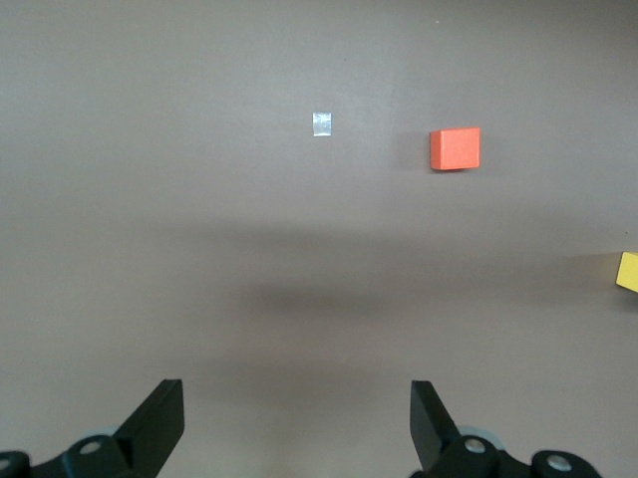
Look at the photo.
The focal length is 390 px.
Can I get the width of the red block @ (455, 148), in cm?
Around 5.9 cm.
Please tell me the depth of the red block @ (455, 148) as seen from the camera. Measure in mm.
Around 477 mm.
